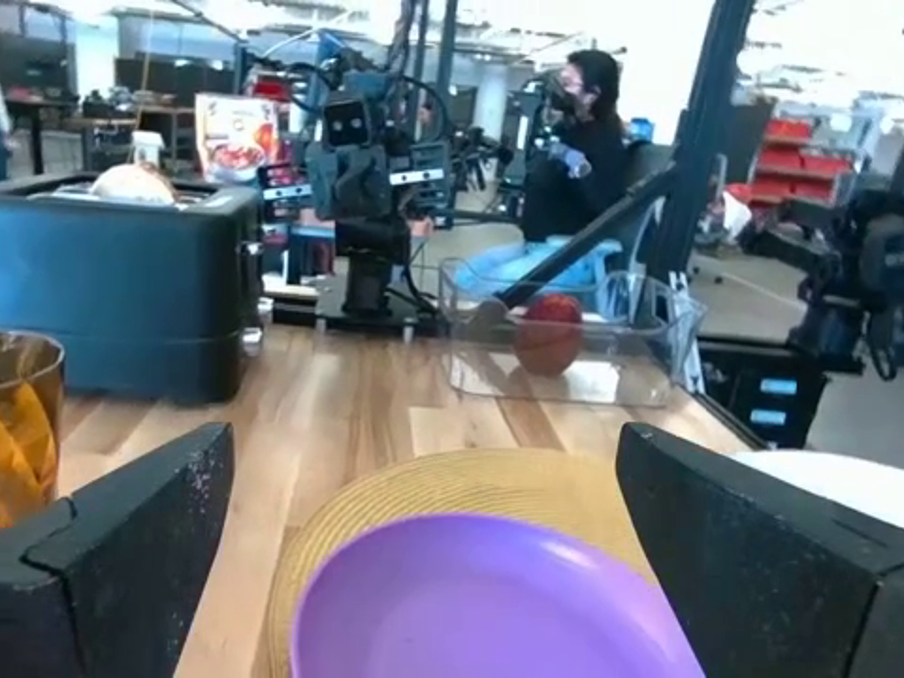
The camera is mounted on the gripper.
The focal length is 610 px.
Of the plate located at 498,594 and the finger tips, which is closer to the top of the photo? the finger tips
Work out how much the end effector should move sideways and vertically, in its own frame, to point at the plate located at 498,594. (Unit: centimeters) right by 5.6 cm; down by 19.4 cm
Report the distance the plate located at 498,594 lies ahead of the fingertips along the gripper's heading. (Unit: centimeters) 17.8 cm
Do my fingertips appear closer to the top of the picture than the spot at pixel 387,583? yes
